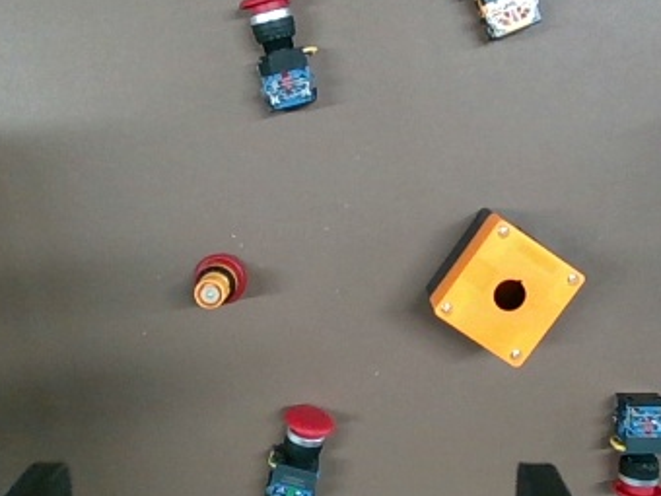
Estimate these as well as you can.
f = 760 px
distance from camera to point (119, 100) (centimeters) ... 54
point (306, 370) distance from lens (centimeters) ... 58
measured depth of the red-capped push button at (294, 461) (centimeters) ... 57
